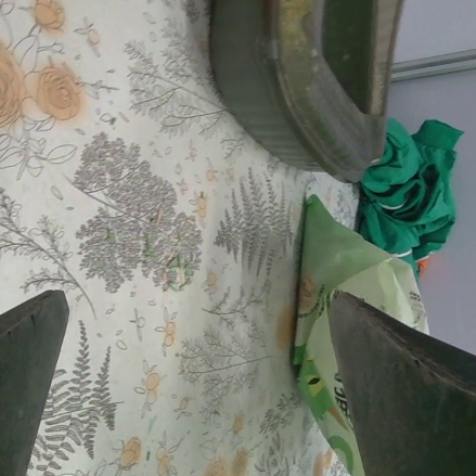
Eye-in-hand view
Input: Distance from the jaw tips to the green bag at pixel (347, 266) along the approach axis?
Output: About 0.186m.
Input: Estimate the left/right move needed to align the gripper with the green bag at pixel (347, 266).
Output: 0.138m to the right.
